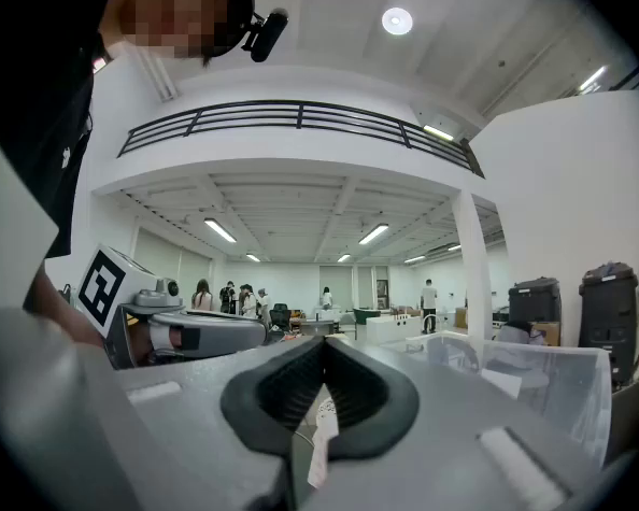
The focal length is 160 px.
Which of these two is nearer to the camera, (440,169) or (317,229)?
(440,169)

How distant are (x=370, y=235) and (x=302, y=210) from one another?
1.466 metres

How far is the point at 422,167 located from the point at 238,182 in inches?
96.25

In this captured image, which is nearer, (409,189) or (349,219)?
(409,189)

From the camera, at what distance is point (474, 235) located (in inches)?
60.87

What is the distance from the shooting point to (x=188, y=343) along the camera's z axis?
10.5cm

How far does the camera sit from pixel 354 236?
422.3 cm

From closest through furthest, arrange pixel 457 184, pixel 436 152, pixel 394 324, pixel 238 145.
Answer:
pixel 238 145
pixel 457 184
pixel 436 152
pixel 394 324

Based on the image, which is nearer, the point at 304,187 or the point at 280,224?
the point at 304,187

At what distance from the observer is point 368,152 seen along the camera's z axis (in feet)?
5.151

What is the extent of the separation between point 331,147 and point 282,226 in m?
2.285

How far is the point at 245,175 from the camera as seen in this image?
6.449 ft

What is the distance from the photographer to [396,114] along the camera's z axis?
2314 millimetres

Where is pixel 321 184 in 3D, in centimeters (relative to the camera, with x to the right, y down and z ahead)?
(2.0, -101.7, 221.4)

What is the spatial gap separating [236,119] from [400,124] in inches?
96.73

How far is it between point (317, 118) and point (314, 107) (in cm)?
29.6

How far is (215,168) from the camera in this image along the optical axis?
4.819 feet

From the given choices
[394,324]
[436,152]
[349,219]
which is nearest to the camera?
[436,152]

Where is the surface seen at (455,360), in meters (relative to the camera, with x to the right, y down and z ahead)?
(0.535, 0.416, 0.452)

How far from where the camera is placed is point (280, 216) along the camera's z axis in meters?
3.138

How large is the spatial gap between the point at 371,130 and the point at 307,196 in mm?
1379

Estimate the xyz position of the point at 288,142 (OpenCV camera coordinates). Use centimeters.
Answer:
(-32.2, -117.1, 147.8)

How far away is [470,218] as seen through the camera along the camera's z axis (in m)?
1.601
